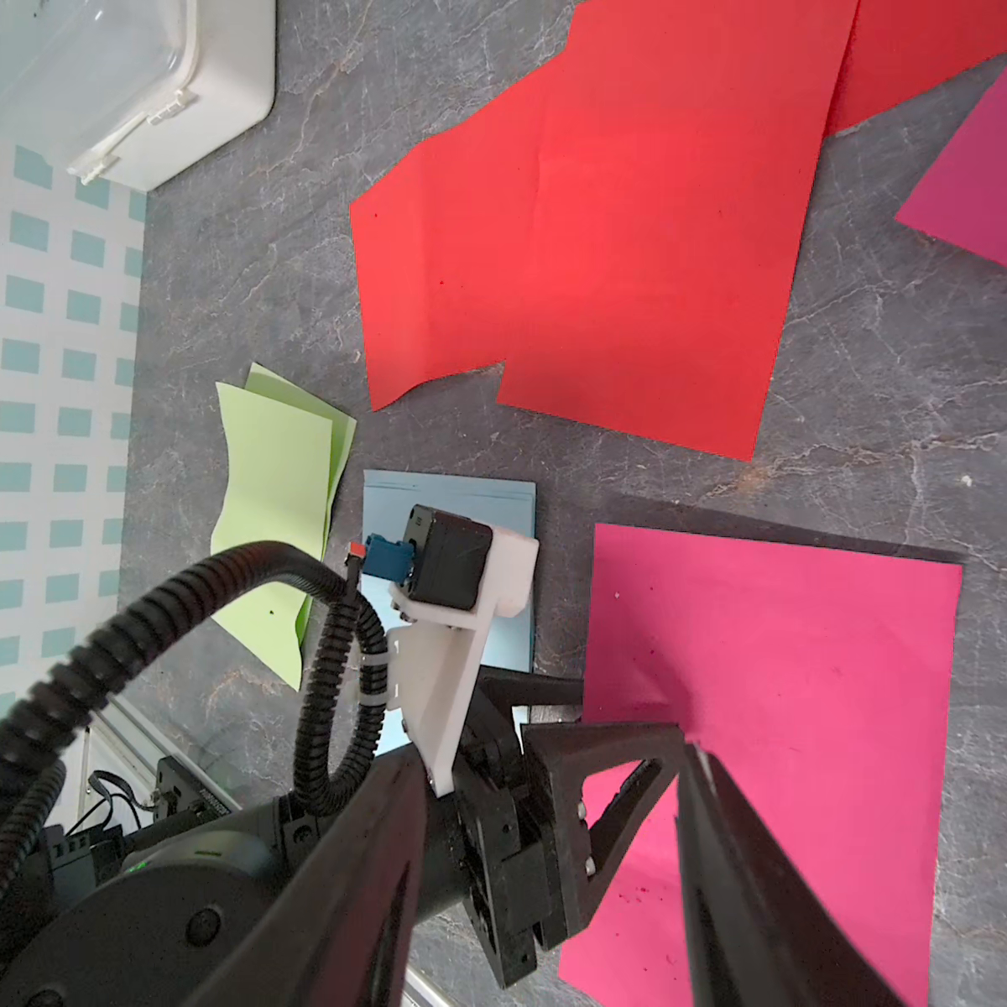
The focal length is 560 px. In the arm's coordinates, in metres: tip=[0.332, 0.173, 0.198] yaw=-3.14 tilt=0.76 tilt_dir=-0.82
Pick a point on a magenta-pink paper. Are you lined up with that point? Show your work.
Magenta-pink paper: at (790, 648)
Where the gripper would land if it went straight down: (772, 636)
Gap right in the picture: about 0.007 m
Gap up in the picture: about -0.004 m
Picture right, in the arm's axes = (cos(yaw), sin(yaw)) = (cos(-3.14), sin(-3.14)) = (-1.000, -0.002)
Picture up, in the arm's axes = (-sin(yaw), cos(yaw)) = (0.002, -1.000)
Move = gap right * picture right + gap up * picture up = 0.007 * (-1.000, -0.002) + (-0.004) * (0.002, -1.000) = (-0.007, 0.004) m
Target = tip + move = (0.332, 0.173) + (-0.007, 0.004) = (0.325, 0.177) m
Length of the move = sqrt((-0.007)^2 + 0.004^2) = 0.008 m
Lined up (within 0.02 m)? 0.008 < 0.02, so yes
